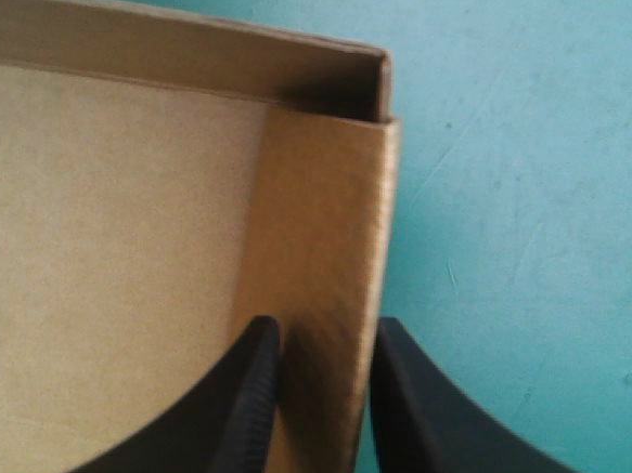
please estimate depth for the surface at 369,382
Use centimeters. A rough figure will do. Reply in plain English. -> The estimated depth of the surface at 369,382 from the camera is 12 cm.
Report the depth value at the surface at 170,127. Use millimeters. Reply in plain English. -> Seen from the camera, the surface at 170,127 lies at a depth of 170 mm.
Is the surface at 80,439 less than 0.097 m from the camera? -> no
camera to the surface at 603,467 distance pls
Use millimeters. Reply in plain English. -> The estimated depth of the surface at 603,467 from the camera is 203 mm.
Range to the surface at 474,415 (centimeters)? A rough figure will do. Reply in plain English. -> The surface at 474,415 sits 8 cm from the camera.
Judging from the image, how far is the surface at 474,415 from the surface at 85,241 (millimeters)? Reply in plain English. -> The Euclidean distance from the surface at 474,415 to the surface at 85,241 measures 147 mm.
